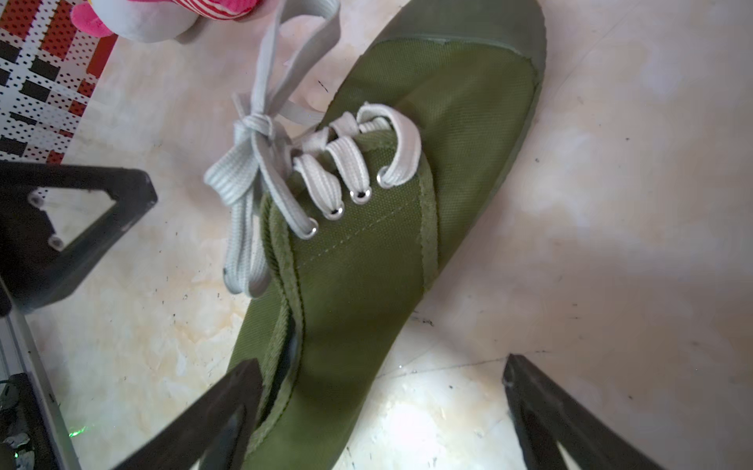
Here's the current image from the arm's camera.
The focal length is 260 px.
With y pointing up, when moving the mouse from the shoe to the plush toy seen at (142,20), is the vertical offset positive or negative?
Positive
Would pushing the shoe toward the plush toy send it rightward in this image?
No
With y measured upward from the image's bottom edge, is the y of the plush toy less than the y of the shoe?
No
To separate the plush toy from the gripper, is it good advice to move the plush toy toward the camera image's right?
No
Would it be incorrect to say the shoe sits farther from the lens than the plush toy?
Yes
